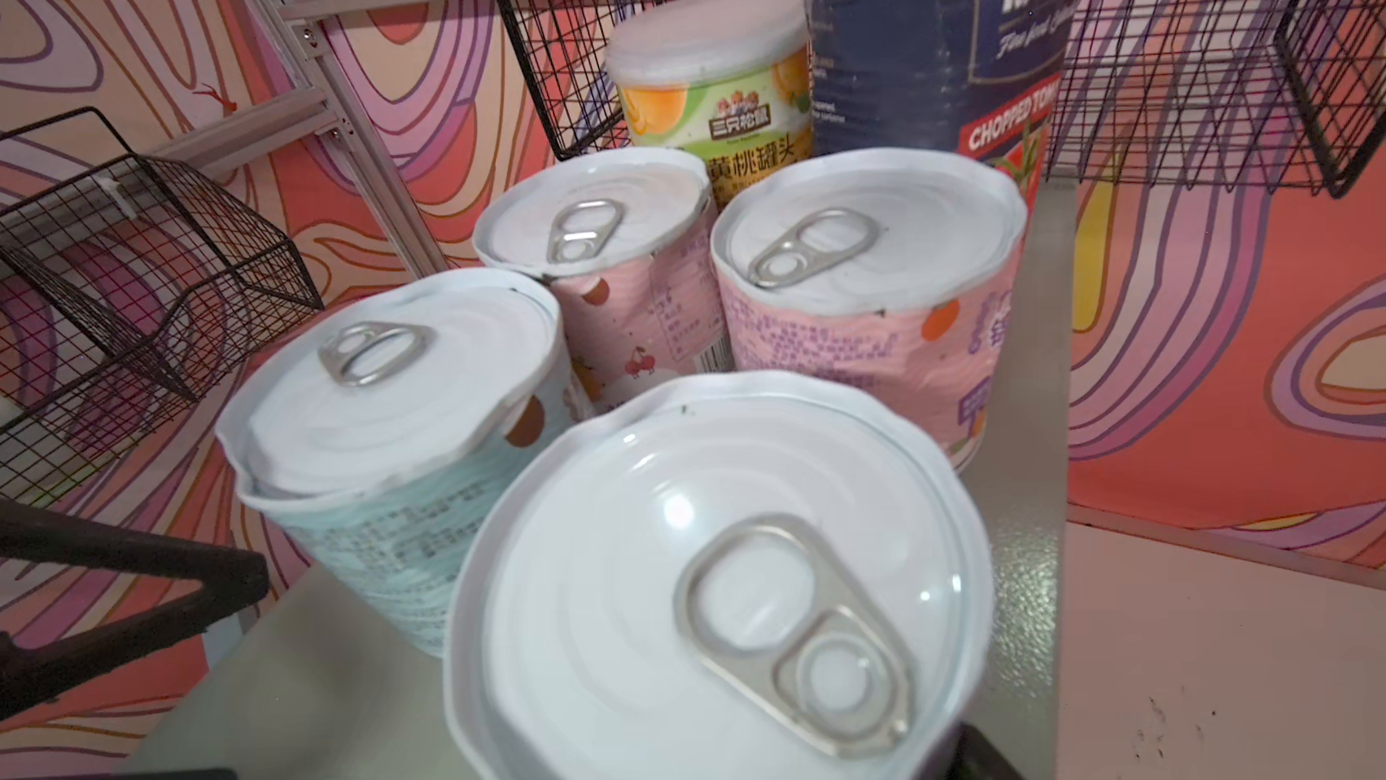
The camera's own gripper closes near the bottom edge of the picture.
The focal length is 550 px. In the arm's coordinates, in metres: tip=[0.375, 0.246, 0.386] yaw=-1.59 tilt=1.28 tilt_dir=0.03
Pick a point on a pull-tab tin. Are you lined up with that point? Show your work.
Pull-tab tin: pixel (850, 719)
Where the gripper would land if lowered straight down: (739, 757)
Error right in the picture ≈ 0.018 m
Error up in the picture ≈ -0.009 m, ignoring height (the point only appears above the landing spot because of the viewpoint)
Picture right, in the arm's axes = (cos(yaw), sin(yaw)) = (cos(-1.59), sin(-1.59)) = (-0.019, -1.000)
Picture up, in the arm's axes = (-sin(yaw), cos(yaw)) = (1.000, -0.019)
Move = error right * picture right + error up * picture up = 0.018 * (-0.019, -1.000) + (-0.009) * (1.000, -0.019) = (-0.009, -0.018) m
Target = tip + move = (0.375, 0.246) + (-0.009, -0.018) = (0.366, 0.228) m
Length of the move = sqrt((-0.009)^2 + (-0.018)^2) = 0.02012 m
Lined up (within 0.02 m)? 0.02012 >= 0.02, so no
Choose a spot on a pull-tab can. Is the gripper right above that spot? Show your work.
Pull-tab can: pixel (704, 708)
Where the gripper would land if lowered straight down: (739, 757)
Error right in the picture ≈ 0.001 m
Error up in the picture ≈ -0.007 m, ignoring height (the point only appears above the landing spot because of the viewpoint)
Picture right, in the arm's axes = (cos(yaw), sin(yaw)) = (cos(-1.59), sin(-1.59)) = (-0.019, -1.000)
Picture up, in the arm's axes = (-sin(yaw), cos(yaw)) = (1.000, -0.019)
Move = error right * picture right + error up * picture up = 0.001 * (-0.019, -1.000) + (-0.007) * (1.000, -0.019) = (-0.007, -0.001) m
Target = tip + move = (0.375, 0.246) + (-0.007, -0.001) = (0.368, 0.245) m
Length of the move = sqrt((-0.007)^2 + (-0.001)^2) = 0.007 m
Lined up (within 0.02 m)? 0.007 < 0.02, so yes
